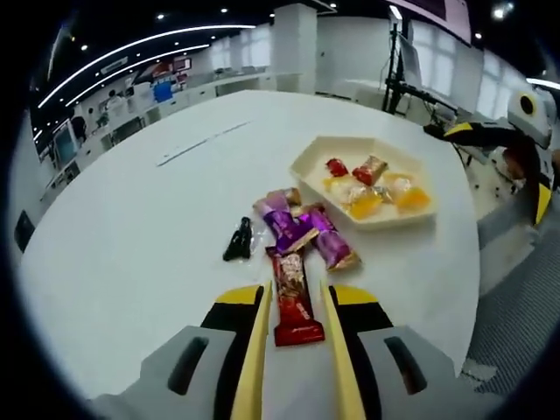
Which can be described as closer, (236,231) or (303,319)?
(303,319)

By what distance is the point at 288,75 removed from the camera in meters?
2.999

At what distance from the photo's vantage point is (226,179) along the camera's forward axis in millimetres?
270

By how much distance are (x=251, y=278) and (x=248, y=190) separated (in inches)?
5.15

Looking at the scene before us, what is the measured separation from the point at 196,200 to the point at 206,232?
0.067 meters

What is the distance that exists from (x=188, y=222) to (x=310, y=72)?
177.74 inches

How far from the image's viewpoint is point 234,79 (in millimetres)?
2182

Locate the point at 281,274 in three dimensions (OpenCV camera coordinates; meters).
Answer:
(-0.011, 0.057, 0.149)

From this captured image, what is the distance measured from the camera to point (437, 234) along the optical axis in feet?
0.612

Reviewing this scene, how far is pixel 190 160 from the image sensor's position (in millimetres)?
325

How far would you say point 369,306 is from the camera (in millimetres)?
75

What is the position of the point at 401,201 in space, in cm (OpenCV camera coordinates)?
(13.7, -0.7, 20.8)

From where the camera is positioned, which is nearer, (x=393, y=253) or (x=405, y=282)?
(x=405, y=282)

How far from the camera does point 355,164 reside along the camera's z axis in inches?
11.36

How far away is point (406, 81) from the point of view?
0.525 m

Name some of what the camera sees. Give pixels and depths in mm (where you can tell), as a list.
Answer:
- round white table (130, 255)
- red snack bar (293, 302): 134 mm
- small black packet (237, 241): 177 mm
- cream tray (309, 162): 273 mm

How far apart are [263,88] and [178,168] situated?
290.5cm

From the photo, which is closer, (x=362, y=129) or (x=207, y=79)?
(x=362, y=129)
